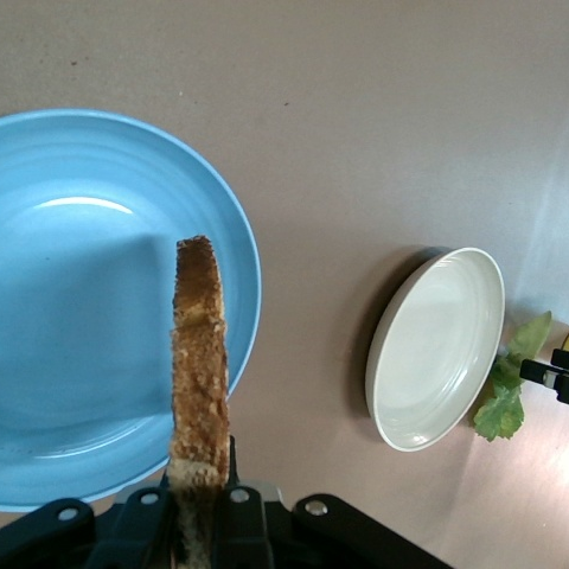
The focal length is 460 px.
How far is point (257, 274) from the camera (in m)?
0.27
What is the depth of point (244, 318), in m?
0.28
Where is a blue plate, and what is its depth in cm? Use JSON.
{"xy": [13, 257], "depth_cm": 21.3}
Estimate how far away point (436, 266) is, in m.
0.39
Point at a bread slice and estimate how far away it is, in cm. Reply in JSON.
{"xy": [198, 467], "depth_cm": 11.7}
